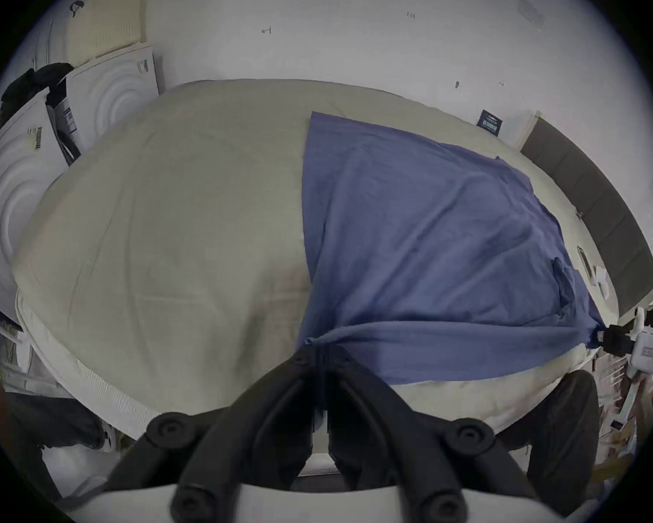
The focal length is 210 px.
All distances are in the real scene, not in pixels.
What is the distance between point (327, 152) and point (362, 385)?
29.5 centimetres

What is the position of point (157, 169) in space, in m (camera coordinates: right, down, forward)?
(-0.263, -0.145, 0.234)

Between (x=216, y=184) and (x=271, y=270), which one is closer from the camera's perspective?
(x=271, y=270)

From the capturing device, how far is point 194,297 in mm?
153

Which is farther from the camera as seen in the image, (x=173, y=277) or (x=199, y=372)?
(x=173, y=277)

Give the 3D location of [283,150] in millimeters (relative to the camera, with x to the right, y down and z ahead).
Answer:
(-63, -164, 276)

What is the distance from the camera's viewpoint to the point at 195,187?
217mm

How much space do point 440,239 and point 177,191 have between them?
33.0cm

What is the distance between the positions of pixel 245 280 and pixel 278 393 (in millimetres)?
116

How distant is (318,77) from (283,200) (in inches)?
38.60

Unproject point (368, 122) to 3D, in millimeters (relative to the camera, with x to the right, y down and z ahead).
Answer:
(97, -313, 397)

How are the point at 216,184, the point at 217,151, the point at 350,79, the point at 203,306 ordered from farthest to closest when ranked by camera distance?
the point at 350,79
the point at 217,151
the point at 216,184
the point at 203,306

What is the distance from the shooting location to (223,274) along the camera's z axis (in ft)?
0.544

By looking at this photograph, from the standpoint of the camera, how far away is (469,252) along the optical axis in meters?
0.219

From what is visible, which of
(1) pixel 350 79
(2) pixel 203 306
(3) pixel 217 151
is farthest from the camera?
(1) pixel 350 79

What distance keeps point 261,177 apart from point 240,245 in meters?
0.105

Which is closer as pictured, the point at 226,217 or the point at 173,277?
the point at 173,277

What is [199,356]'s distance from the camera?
13.3cm

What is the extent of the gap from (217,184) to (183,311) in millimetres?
157

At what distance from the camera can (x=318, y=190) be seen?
235 millimetres

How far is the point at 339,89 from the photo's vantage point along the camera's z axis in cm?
62.8

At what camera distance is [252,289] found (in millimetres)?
165

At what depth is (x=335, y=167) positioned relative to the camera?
263 mm
